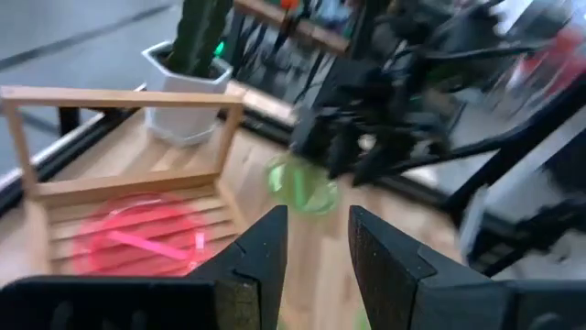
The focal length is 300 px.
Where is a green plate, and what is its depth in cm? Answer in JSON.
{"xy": [302, 188], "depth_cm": 59.5}
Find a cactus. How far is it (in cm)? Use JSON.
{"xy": [202, 23], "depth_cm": 45.1}
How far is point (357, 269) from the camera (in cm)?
9.3
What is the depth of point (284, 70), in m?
2.764
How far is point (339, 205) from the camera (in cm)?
60.2
